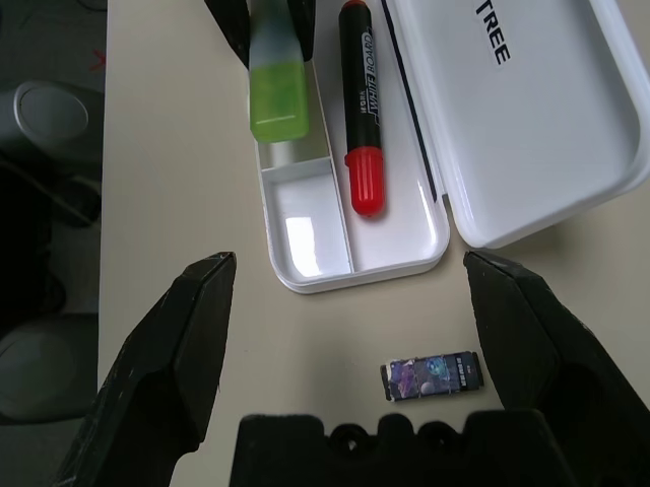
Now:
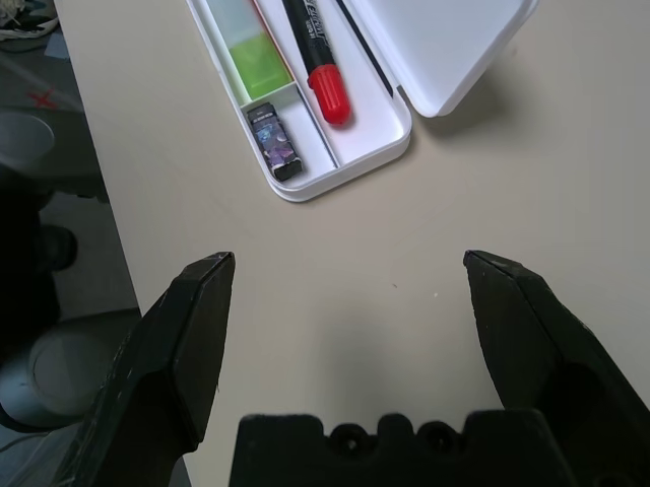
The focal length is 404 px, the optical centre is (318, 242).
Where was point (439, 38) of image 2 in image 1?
[503, 165]
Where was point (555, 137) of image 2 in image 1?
[611, 299]
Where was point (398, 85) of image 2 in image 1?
[444, 193]
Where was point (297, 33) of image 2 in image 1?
[348, 106]
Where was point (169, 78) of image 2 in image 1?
[200, 112]
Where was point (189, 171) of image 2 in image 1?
[193, 223]
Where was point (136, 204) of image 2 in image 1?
[130, 243]
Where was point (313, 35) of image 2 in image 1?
[364, 109]
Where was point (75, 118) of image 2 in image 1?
hidden
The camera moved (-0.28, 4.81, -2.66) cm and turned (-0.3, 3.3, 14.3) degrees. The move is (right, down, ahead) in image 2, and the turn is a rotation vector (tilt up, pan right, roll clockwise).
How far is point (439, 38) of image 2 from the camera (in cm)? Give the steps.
Same point in image 1: (503, 165)
Lens distortion: small
Without the rotation = (503, 165) rotated by (0.3, -3.3, -14.3) degrees = (452, 125)
Parallax in y = 125 − 38 = 87 px
Pixels from centre = 125 − 242 = -117 px
Depth = (focal length × move down − pixels from centre × move ahead) ÷ parallax = (404 × 4.81 − (-117) × (-2.66)) ÷ 87 = (1943.24 − 311.22) ÷ 87 = 1632.02 ÷ 87 = 18.8 cm
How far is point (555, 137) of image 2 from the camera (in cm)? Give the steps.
Same point in image 1: (611, 299)
Lens distortion: small
Without the rotation = (611, 299) rotated by (0.3, -3.3, -14.3) degrees = (581, 226)
Parallax in y = 226 − 137 = 89 px
Pixels from centre = 226 − 242 = -16 px
Depth = (focal length × move down − pixels from centre × move ahead) ÷ parallax = (404 × 4.81 − (-16) × (-2.66)) ÷ 89 = (1943.24 − 42.56) ÷ 89 = 1900.68 ÷ 89 = 21.4 cm
